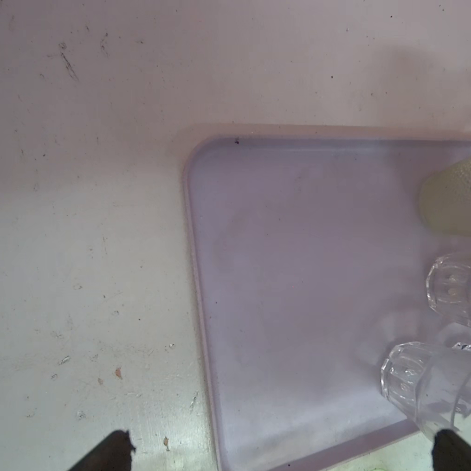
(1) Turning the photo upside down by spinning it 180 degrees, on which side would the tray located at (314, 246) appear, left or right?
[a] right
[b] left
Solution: [b]
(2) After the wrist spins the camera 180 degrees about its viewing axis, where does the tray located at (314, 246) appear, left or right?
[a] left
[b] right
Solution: [a]
